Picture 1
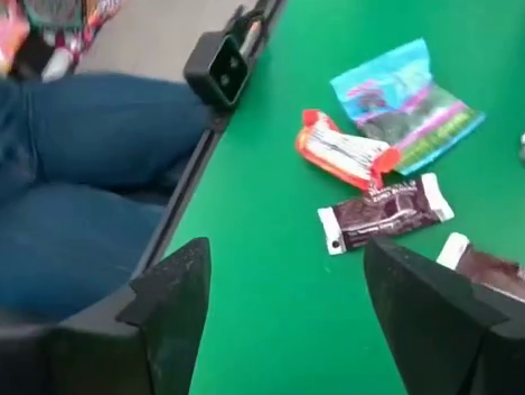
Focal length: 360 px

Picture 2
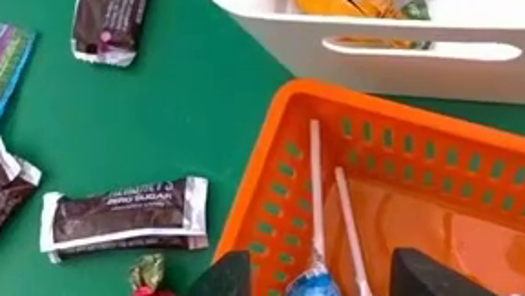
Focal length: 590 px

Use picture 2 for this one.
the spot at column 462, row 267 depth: 21 cm
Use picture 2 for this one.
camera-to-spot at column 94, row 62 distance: 28 cm
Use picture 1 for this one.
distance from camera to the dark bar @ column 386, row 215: 23 cm
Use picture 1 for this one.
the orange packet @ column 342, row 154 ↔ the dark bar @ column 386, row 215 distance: 5 cm
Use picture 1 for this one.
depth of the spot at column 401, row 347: 9 cm
